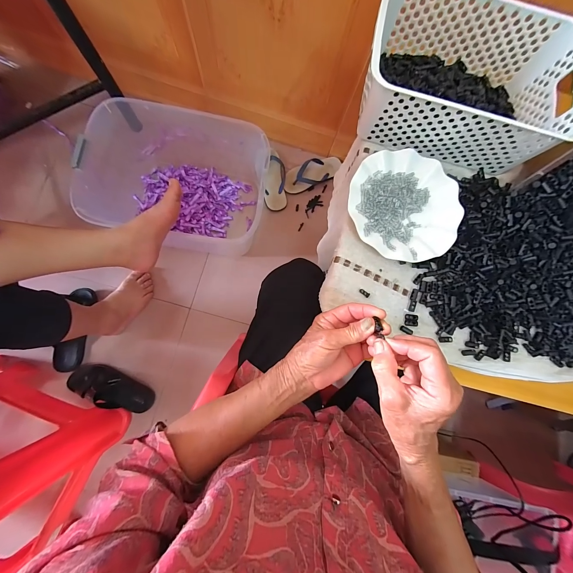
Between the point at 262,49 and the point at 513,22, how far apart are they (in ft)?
1.726

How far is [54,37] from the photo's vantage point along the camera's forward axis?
78.1 cm

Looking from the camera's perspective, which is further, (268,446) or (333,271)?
(333,271)

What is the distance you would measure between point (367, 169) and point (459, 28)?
264mm

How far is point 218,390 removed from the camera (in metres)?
0.390

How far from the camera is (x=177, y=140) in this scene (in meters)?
0.916

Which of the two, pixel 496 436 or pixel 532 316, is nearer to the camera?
pixel 532 316

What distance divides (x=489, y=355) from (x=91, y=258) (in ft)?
2.453

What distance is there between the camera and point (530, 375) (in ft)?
1.328

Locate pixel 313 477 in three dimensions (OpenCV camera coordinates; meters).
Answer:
(0.031, 0.220, 0.292)

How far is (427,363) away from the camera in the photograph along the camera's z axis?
253mm

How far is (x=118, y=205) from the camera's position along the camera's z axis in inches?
36.05

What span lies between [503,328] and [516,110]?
15.35 inches

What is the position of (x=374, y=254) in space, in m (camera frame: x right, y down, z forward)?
(0.141, -0.052, 0.411)

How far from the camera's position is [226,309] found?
88.6 cm

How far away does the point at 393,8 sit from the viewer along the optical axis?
398 millimetres

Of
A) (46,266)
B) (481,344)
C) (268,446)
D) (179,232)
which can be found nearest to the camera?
(268,446)

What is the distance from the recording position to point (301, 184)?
92.4cm

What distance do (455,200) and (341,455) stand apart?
431 millimetres

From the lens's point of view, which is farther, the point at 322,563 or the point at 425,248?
the point at 425,248

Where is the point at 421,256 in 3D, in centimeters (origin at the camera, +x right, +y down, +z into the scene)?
(21.1, -4.7, 39.8)

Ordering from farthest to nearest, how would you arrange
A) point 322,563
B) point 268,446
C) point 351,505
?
point 268,446 > point 351,505 > point 322,563

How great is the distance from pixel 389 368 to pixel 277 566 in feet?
0.609
